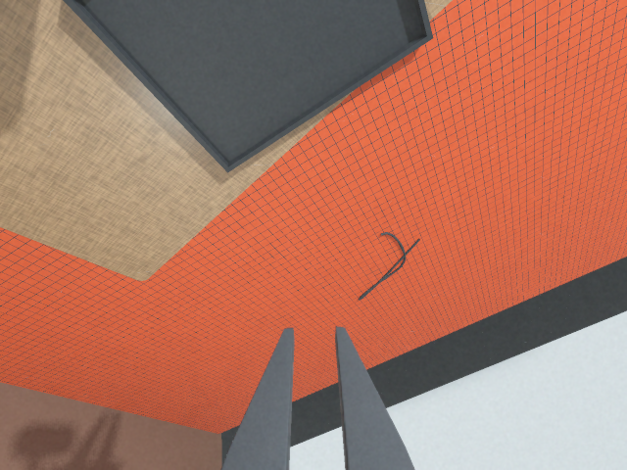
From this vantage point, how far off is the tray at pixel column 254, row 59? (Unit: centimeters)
about 30.3 cm

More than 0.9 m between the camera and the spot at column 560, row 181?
no

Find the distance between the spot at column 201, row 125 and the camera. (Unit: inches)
about 13.2 in

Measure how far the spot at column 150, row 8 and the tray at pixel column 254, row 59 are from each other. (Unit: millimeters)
about 89 mm

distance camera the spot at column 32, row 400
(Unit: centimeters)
about 59.2 cm

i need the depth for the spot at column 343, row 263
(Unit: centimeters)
about 54.2 cm

